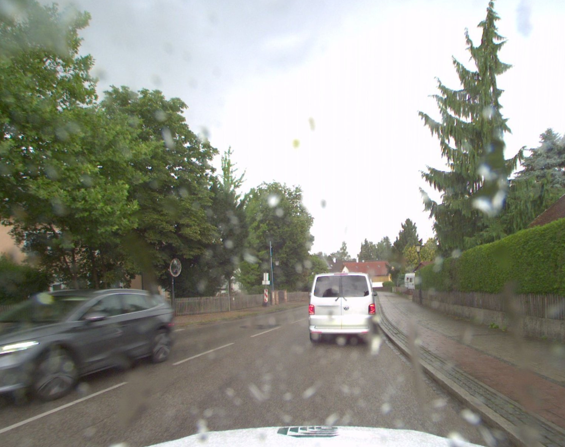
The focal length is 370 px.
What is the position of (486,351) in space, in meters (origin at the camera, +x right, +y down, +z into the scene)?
(4.14, 2.53, 6.95)

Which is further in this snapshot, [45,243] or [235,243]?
[235,243]

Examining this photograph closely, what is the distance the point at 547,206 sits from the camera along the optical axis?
48.6 ft

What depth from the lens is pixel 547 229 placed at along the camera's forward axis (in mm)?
8102

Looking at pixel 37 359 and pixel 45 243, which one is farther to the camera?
pixel 45 243

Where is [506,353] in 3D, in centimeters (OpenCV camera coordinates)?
(438, 247, 666)

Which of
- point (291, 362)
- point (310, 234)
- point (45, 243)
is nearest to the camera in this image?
point (291, 362)

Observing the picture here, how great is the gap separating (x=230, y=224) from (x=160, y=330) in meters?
14.1

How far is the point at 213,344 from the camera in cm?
1018

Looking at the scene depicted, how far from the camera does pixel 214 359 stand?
307 inches

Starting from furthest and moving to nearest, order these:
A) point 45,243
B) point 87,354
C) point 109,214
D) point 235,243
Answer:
point 235,243
point 45,243
point 109,214
point 87,354

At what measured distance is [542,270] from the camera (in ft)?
26.3

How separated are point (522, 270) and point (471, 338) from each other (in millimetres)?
2160

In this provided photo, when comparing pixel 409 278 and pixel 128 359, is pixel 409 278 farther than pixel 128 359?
Yes

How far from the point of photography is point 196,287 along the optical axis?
2123 centimetres

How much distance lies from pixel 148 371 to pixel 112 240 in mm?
9914

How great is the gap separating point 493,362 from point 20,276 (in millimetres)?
21023

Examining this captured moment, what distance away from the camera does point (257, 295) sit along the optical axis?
3015 centimetres

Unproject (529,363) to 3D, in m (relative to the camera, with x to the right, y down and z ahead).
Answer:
(4.13, 2.28, 5.64)

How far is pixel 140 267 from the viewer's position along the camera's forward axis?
1697cm

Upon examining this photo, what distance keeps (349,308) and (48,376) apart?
21.5 feet

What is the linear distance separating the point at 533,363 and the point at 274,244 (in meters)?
35.7

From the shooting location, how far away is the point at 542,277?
26.3ft
